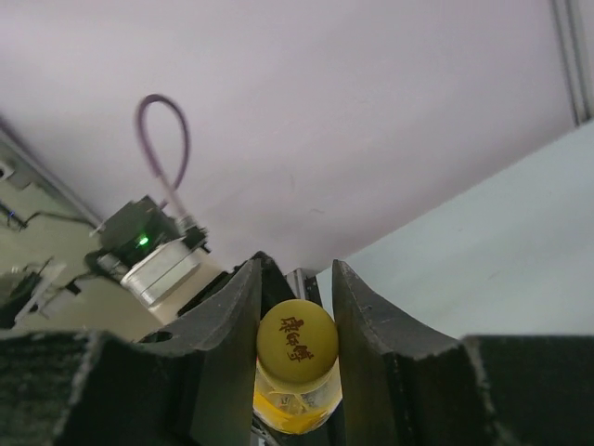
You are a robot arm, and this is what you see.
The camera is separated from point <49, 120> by 27.5 inches.
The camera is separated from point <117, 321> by 35.1 inches.
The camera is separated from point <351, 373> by 3.9 inches.
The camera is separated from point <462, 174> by 33.1 inches.
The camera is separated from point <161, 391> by 2.0 inches.
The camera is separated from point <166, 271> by 9.6 inches.
